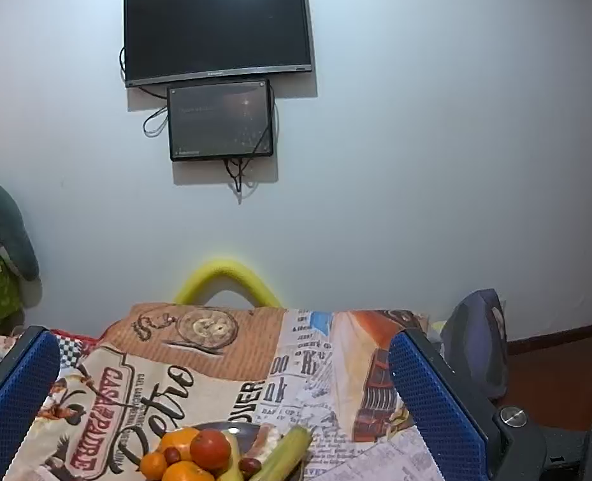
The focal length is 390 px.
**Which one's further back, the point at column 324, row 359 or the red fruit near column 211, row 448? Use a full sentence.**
When the point at column 324, row 359 and the red fruit near column 211, row 448 are compared by camera distance, the farther is the point at column 324, row 359.

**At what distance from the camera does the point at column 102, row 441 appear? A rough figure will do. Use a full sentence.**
The image puts the point at column 102, row 441 at a depth of 0.5 metres.

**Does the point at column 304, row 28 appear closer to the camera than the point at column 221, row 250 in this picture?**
Yes

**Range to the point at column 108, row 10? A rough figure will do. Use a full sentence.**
The z-distance from the camera to the point at column 108, row 10 is 1.3 metres.

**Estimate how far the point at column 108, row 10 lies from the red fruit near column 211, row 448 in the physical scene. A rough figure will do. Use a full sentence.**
The estimated distance from the point at column 108, row 10 to the red fruit near column 211, row 448 is 1.7 metres.

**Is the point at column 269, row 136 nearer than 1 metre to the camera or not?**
No

